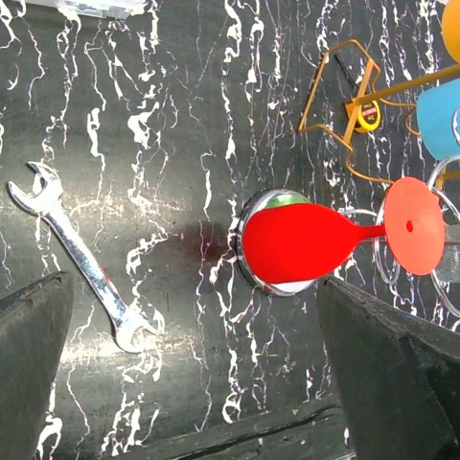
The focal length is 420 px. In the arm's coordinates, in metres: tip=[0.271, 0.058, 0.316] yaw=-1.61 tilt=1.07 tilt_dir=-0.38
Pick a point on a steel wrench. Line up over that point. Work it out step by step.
Steel wrench: at (41, 205)
Spot straight below the gripper: (34, 276)
Error right in the picture ≈ 0.002 m
Error up in the picture ≈ 0.069 m
Picture right, in the arm's axes = (cos(yaw), sin(yaw)) = (cos(-1.61), sin(-1.61)) = (-0.039, -0.999)
Picture up, in the arm's axes = (-sin(yaw), cos(yaw)) = (0.999, -0.039)
Move = error right * picture right + error up * picture up = 0.002 * (-0.039, -0.999) + 0.069 * (0.999, -0.039) = (0.069, -0.005) m
New position = tip + move = (0.271, 0.058) + (0.069, -0.005) = (0.340, 0.053) m
Distance to move = sqrt(0.069^2 + (-0.005)^2) = 0.069 m
Lined up before moving (within 0.02 m)? 0.069 >= 0.02, so no
